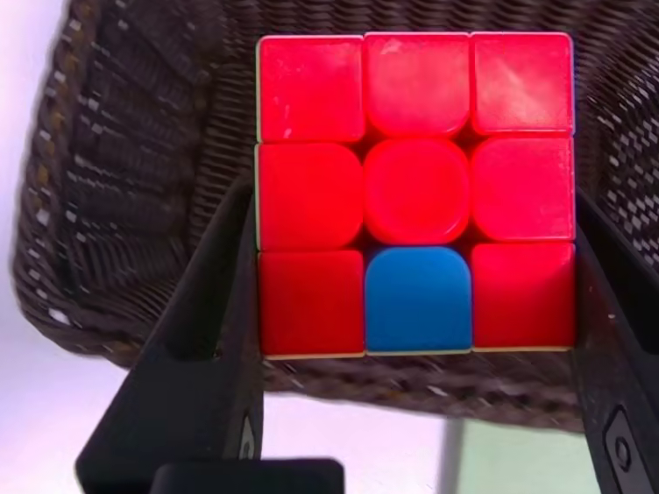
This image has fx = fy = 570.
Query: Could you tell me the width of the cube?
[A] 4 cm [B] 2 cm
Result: B
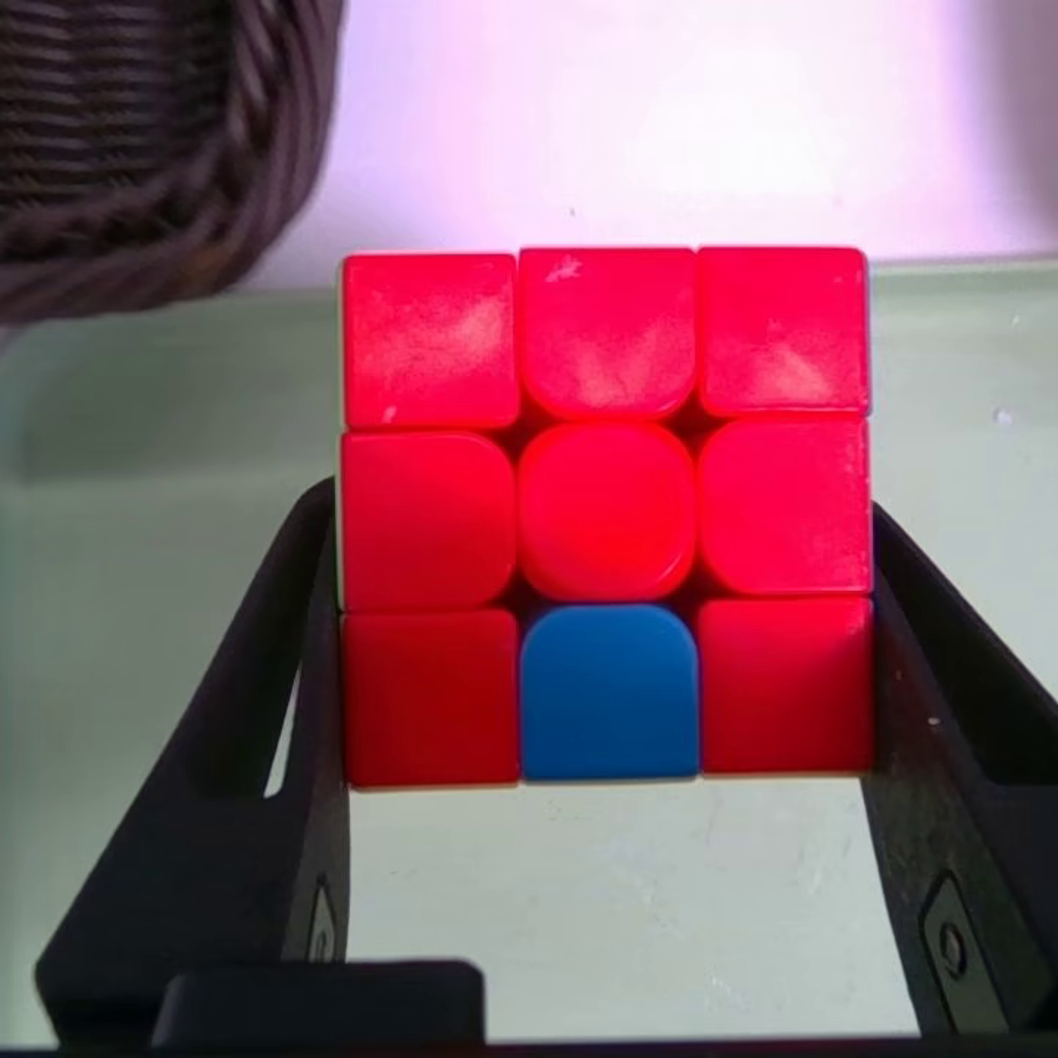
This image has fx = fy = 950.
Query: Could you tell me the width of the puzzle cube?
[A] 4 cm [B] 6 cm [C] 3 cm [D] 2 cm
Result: B
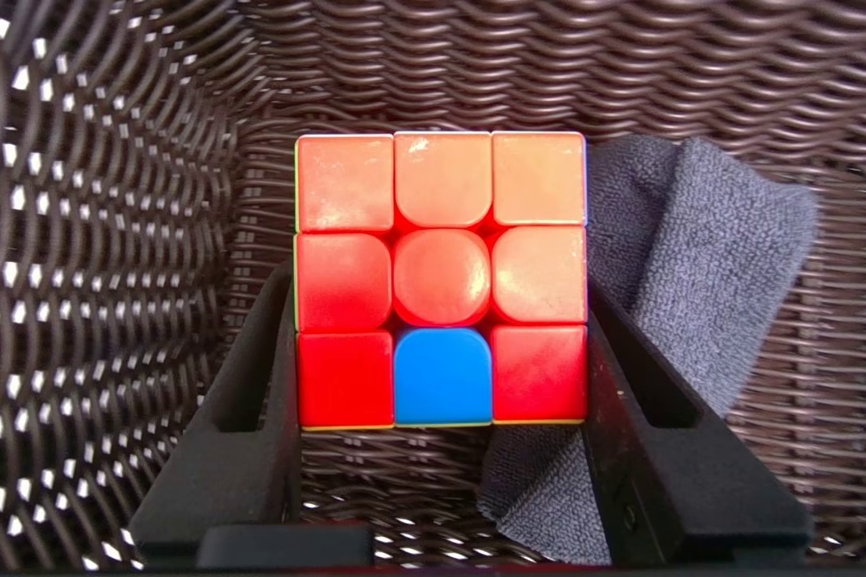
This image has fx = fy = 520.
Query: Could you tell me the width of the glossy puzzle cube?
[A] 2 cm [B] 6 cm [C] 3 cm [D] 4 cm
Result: B
